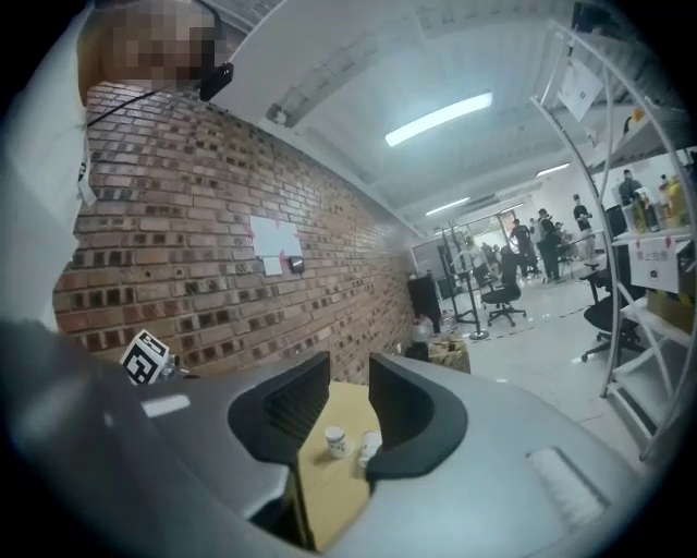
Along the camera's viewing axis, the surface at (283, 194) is 37 inches out.
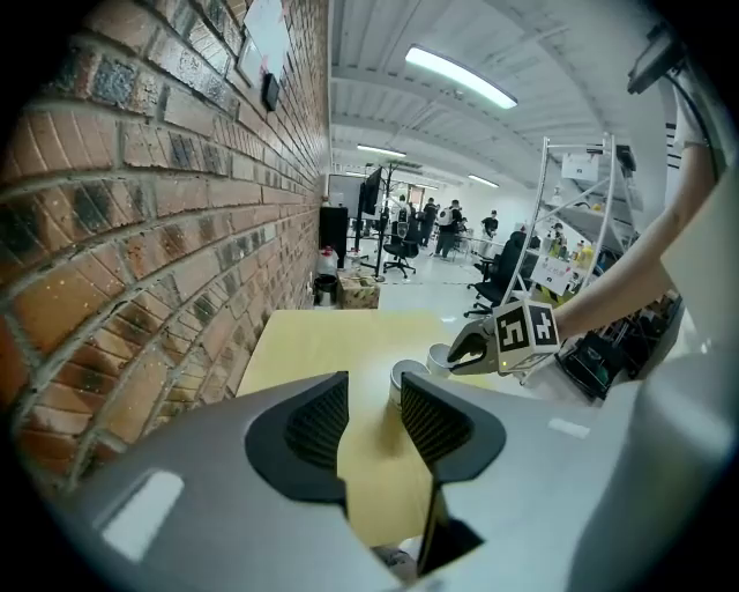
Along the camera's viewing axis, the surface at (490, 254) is 159 inches out.
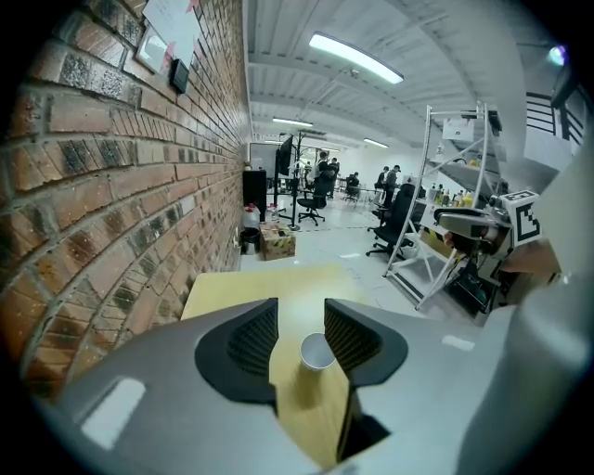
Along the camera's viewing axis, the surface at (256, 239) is 72 inches out.
